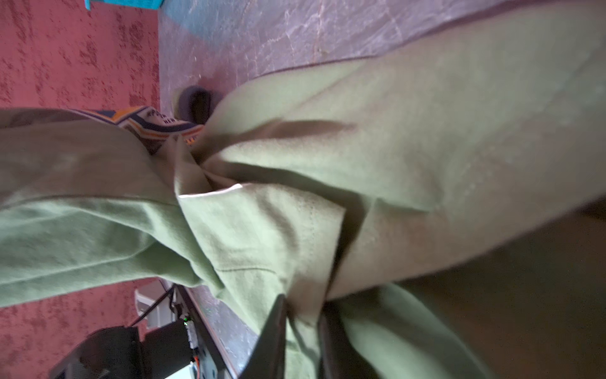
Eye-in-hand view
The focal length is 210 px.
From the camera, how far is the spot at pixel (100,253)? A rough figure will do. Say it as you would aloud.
thirteen centimetres
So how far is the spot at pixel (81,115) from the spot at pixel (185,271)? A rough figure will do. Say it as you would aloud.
thirteen centimetres
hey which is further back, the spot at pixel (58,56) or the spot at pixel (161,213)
the spot at pixel (58,56)
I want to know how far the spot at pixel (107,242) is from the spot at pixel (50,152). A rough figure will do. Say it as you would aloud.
six centimetres
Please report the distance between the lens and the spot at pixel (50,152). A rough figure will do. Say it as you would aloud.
twelve centimetres
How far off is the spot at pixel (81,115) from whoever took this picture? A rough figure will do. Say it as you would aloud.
sixteen centimetres
